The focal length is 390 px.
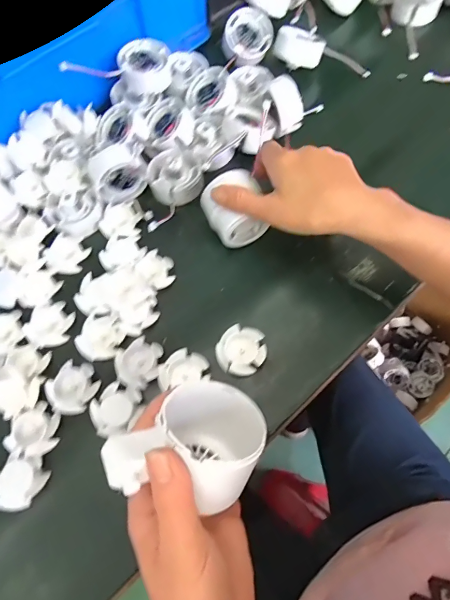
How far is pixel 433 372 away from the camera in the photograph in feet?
2.885

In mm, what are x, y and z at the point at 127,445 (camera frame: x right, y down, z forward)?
(-49, 74, 196)

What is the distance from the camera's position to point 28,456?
0.302 meters

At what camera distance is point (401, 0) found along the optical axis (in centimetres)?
47.8

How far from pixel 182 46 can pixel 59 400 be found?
427 mm

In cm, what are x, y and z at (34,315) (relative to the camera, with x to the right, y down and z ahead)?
(-17.2, 1.4, 35.1)

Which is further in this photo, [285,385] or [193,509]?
[285,385]

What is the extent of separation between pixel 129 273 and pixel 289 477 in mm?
739

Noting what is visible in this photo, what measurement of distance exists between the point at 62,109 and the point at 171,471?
377 mm

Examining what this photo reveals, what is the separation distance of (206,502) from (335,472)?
368 millimetres

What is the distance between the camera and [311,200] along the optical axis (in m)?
0.299

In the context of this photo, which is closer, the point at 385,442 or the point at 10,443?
the point at 10,443

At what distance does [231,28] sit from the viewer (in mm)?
446

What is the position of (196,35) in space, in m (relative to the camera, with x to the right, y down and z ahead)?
(-0.035, -0.321, 0.469)

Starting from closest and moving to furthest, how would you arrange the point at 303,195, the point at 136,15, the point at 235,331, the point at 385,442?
the point at 303,195 < the point at 235,331 < the point at 136,15 < the point at 385,442

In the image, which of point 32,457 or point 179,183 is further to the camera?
point 179,183

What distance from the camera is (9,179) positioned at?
0.393 metres

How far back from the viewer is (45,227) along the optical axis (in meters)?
0.381

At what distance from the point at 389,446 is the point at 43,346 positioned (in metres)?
0.428

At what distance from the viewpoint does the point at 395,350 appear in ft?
2.923

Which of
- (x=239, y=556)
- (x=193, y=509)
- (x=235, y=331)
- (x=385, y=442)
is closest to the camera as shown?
(x=193, y=509)

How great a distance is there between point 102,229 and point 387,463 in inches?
17.22

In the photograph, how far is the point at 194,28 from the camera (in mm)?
465
